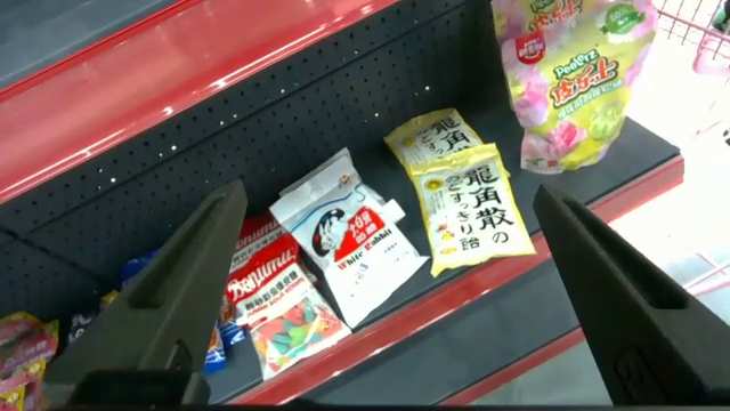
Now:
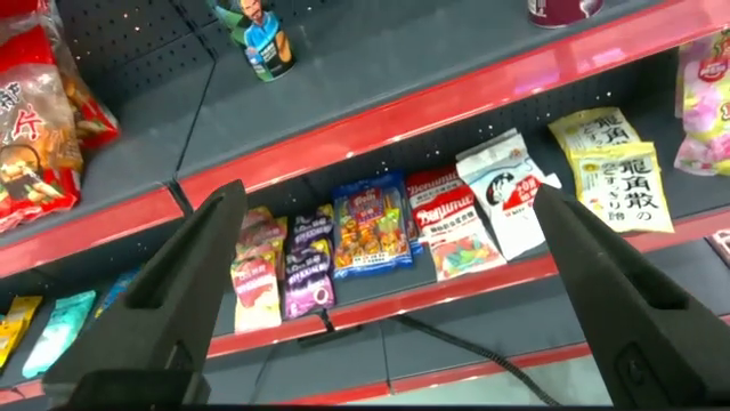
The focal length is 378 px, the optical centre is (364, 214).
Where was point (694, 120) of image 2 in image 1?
[526, 111]
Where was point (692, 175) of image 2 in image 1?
[541, 175]
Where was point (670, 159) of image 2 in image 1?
[515, 160]
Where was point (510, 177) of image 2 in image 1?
[340, 214]
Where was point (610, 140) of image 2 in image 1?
[451, 147]
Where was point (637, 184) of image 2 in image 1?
[486, 197]
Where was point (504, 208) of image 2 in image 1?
[337, 257]
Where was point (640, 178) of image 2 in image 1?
[488, 189]
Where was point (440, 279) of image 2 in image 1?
[267, 375]
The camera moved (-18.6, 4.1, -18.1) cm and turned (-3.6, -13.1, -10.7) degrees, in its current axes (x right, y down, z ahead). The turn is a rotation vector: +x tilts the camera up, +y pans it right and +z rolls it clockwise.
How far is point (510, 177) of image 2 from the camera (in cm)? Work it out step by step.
Match in image 1: (340, 214)
Lens distortion: small
With the camera's turn undone = (340, 214) rotated by (3.6, 13.1, 10.7) degrees = (429, 194)
Disparity in x = 429 - 510 = -81 px
Pixels from centre = 429 - 364 = 65 px
Depth = (focal length · move right - pixels from centre · move ahead) / disparity = (378 · (-18.6) - 65 · (-18.1)) / (-81) = (-7030.8 - (-1176.5)) / (-81) = -5854.3 / (-81) = 72.3 cm
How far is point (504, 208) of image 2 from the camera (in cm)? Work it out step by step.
Match in image 1: (337, 257)
Lens distortion: small
With the camera's turn undone = (337, 257) rotated by (3.6, 13.1, 10.7) degrees = (418, 236)
Disparity in x = 418 - 504 = -86 px
Pixels from centre = 418 - 364 = 54 px
Depth = (focal length · move right - pixels from centre · move ahead) / disparity = (378 · (-18.6) - 54 · (-18.1)) / (-86) = (-7030.8 - (-977.4)) / (-86) = -6053.4 / (-86) = 70.4 cm
